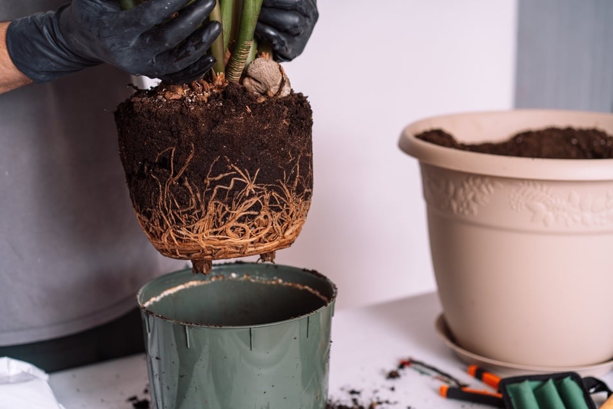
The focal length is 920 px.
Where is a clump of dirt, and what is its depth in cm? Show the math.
Location: (217, 169)
Edges: (118, 133), (310, 202)
Apparent size = √((310 − 118)² + (202 − 133)²) = 204 px
Actual size ≈ 18.4 cm
Depth = focal length × actual size / apparent size = 920 × 18.4 / 204 = 83.0 cm
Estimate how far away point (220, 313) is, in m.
0.991
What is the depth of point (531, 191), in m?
0.991
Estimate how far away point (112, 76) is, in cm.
103.1
